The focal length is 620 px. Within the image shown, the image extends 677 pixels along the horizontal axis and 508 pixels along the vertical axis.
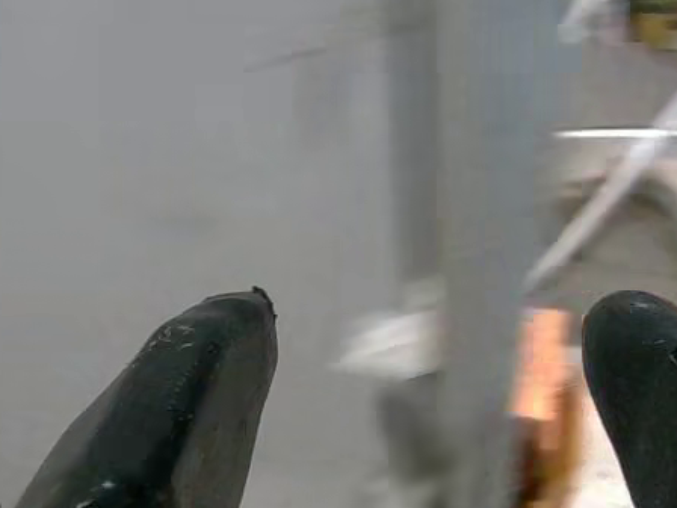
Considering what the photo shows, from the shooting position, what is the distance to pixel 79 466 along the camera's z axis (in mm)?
60

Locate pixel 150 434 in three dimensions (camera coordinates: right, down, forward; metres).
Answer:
(-0.019, 0.018, 0.062)

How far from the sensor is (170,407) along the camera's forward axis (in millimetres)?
65

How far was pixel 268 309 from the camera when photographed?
9.9cm

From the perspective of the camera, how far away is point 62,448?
2.48 inches

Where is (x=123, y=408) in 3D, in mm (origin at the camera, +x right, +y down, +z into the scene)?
(-23, 16, 66)

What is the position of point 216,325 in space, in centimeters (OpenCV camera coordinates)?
(-1.6, 1.0, 8.1)

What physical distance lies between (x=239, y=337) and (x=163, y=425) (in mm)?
22

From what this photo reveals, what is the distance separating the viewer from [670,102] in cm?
90.2

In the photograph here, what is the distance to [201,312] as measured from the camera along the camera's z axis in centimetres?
8.5

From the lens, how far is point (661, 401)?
0.072 metres

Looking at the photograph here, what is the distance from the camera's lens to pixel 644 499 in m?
0.076

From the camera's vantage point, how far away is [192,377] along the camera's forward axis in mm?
70
